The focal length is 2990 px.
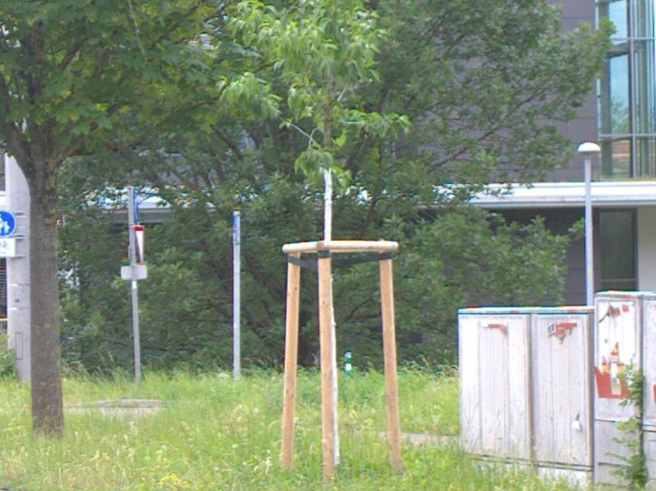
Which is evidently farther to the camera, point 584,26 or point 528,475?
point 584,26

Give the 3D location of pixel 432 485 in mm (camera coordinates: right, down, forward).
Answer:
(661, 1501, 18899)

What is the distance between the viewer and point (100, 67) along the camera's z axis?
90.8ft

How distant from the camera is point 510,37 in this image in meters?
52.8

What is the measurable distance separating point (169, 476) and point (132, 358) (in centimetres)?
2831

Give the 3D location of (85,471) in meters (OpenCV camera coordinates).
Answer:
(-1.85, 1.71, 22.66)

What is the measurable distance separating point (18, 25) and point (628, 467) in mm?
8590

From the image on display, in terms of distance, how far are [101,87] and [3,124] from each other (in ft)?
3.26

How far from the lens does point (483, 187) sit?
50.4m

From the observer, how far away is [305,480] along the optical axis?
18954 millimetres

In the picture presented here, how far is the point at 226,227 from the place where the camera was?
5216cm

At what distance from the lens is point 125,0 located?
2579cm

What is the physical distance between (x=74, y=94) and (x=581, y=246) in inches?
1087

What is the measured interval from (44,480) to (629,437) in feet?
17.6

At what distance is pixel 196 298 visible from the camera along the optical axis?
48.6m

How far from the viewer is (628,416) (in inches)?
769

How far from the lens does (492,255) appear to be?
51367mm

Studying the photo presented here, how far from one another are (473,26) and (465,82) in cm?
121

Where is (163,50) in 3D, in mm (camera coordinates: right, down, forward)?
(-1447, -1716, 26456)
